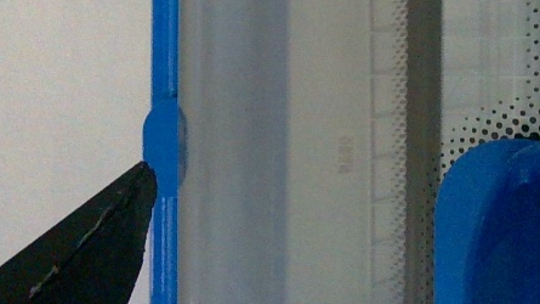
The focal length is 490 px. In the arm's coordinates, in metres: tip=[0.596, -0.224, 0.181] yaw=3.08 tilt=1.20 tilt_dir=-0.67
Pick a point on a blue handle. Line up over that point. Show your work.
Blue handle: at (504, 257)
Where the gripper would land: (434, 178)
Gap right in the picture ≈ 0.019 m
Gap up in the picture ≈ -0.013 m
Picture right, in the arm's axes = (cos(yaw), sin(yaw)) = (cos(3.08), sin(3.08)) = (-0.998, 0.062)
Picture up, in the arm's axes = (-sin(yaw), cos(yaw)) = (-0.062, -0.998)
Move = gap right × picture right + gap up × picture up = 0.019 × (-0.998, 0.062) + (-0.013) × (-0.062, -0.998) = (-0.018, 0.014) m
Target = tip + move = (0.596, -0.224) + (-0.018, 0.014) = (0.578, -0.210) m
Length of the move = √((-0.018)² + 0.014²) = 0.023 m
Lined up already (within 0.02 m)? 0.023 ≥ 0.02, so no
